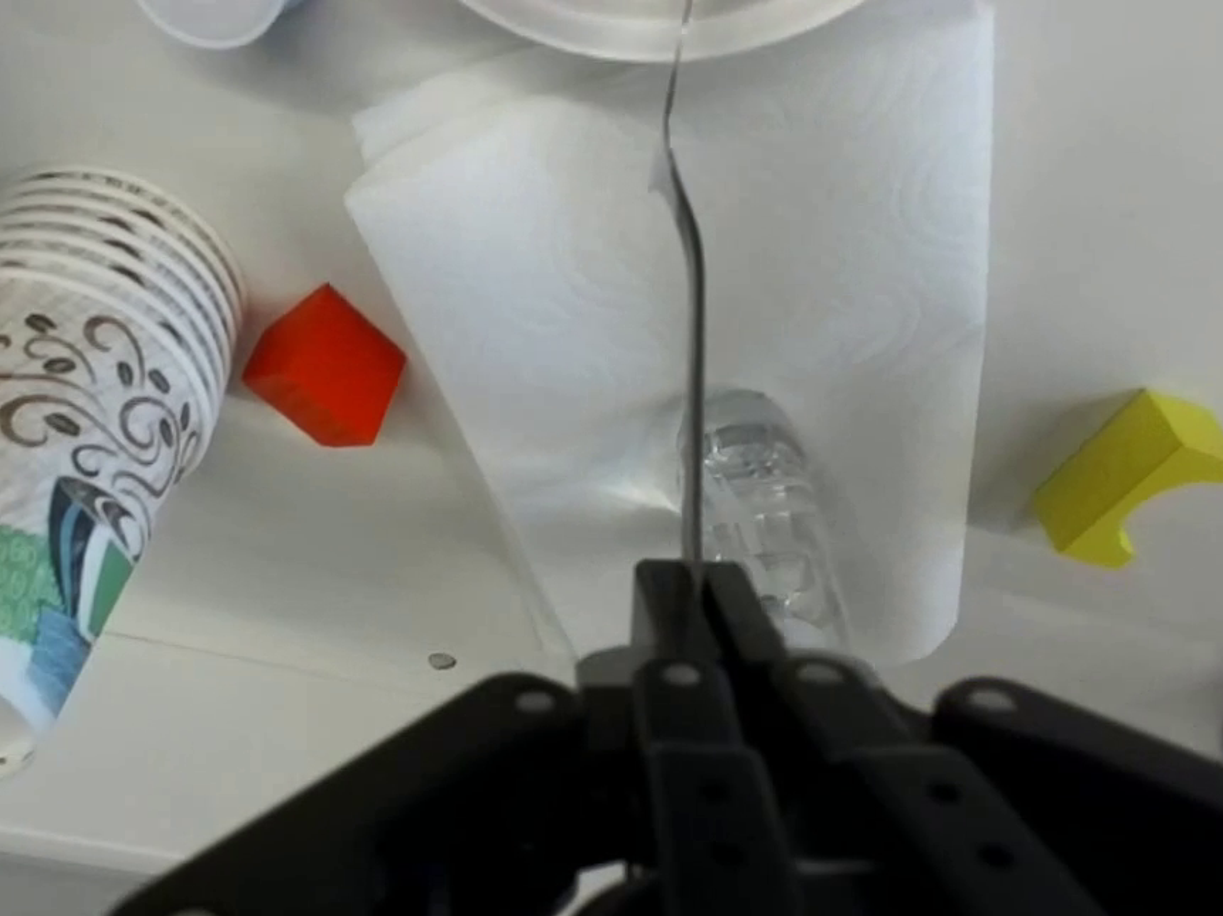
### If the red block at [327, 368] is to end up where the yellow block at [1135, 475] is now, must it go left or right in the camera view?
right

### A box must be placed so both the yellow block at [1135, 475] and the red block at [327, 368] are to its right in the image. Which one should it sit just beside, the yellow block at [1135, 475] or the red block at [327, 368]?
the red block

